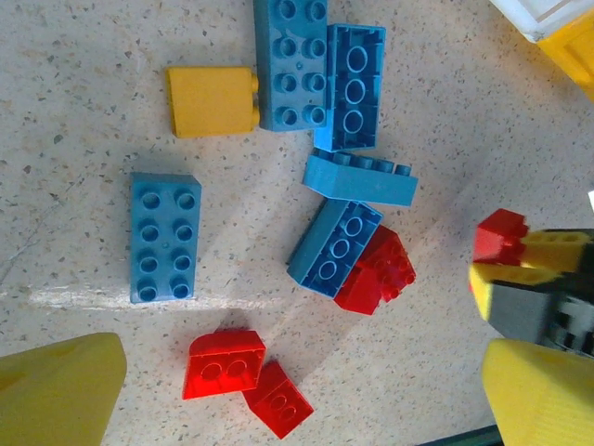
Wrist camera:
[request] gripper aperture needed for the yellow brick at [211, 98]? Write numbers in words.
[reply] four centimetres
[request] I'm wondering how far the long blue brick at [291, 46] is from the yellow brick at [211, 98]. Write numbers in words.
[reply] five centimetres
